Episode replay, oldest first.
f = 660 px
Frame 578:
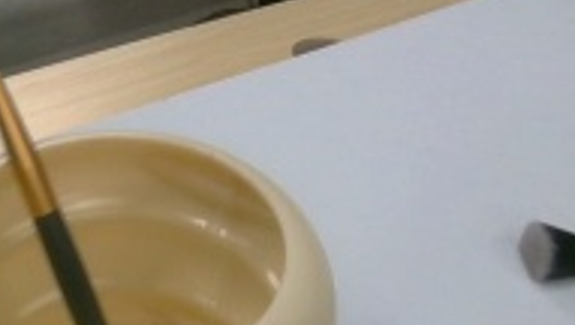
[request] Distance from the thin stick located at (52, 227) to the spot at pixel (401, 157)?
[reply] 9.1 inches
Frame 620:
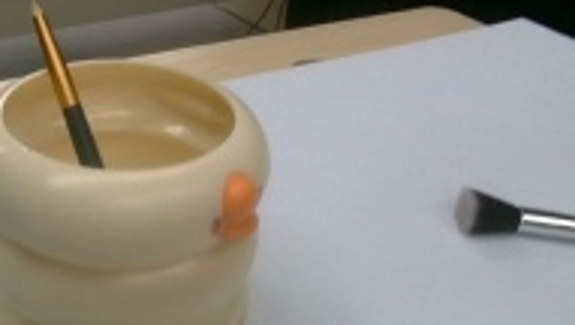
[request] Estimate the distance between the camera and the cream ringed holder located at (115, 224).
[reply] 7.3 inches
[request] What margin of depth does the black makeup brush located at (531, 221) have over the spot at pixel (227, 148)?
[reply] 6.0 inches
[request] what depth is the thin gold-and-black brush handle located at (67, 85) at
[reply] 9.2 inches
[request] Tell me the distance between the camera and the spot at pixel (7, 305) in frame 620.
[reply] 8.6 inches
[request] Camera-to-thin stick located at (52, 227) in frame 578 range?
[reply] 6.1 inches
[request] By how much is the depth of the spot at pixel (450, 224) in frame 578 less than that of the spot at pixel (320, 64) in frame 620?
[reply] 8.1 inches
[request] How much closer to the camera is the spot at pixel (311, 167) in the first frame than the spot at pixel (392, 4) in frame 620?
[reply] 50.1 inches
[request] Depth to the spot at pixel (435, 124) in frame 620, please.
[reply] 18.2 inches
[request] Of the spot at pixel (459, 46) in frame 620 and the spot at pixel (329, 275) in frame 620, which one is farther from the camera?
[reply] The spot at pixel (459, 46) in frame 620
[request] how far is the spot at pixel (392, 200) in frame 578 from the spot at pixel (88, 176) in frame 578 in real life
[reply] 7.2 inches
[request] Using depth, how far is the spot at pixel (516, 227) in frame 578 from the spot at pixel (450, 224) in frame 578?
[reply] 1.3 inches
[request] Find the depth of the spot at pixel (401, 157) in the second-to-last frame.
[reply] 13.9 inches
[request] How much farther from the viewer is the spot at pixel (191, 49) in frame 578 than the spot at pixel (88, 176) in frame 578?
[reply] 11.4 inches
